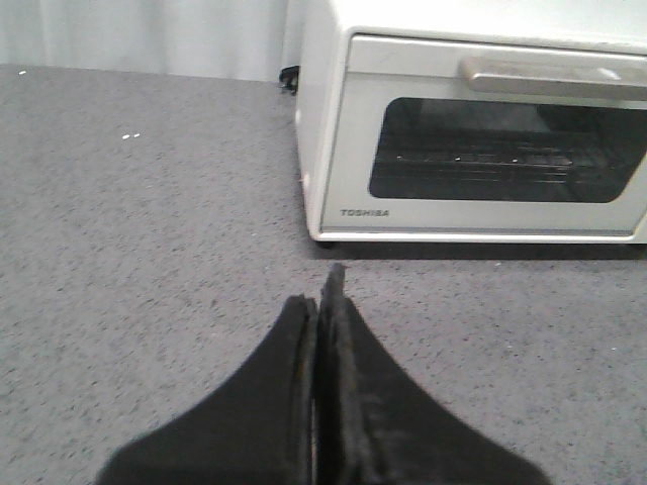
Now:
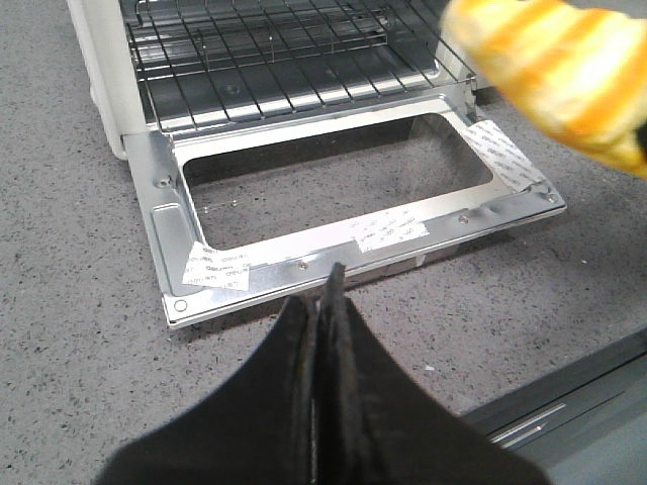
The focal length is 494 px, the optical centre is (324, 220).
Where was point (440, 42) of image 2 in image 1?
[625, 192]
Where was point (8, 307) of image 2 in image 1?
[203, 344]
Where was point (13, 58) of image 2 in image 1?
[233, 137]
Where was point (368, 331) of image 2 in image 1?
on the gripper
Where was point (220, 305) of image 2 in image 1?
hidden
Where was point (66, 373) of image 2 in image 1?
hidden
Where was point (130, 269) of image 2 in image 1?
hidden
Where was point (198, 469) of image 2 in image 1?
on the gripper
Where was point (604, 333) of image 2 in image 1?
out of view
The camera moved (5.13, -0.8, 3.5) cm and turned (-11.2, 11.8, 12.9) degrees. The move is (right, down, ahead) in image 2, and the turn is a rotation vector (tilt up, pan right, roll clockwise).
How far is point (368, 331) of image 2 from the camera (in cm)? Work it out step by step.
Same point in image 1: it moves with the camera, so can't triangulate
Estimated depth ≈ 9.8 cm
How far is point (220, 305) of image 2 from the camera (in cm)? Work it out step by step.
Same point in image 1: hidden, so can't triangulate
Estimated depth ≈ 28.2 cm
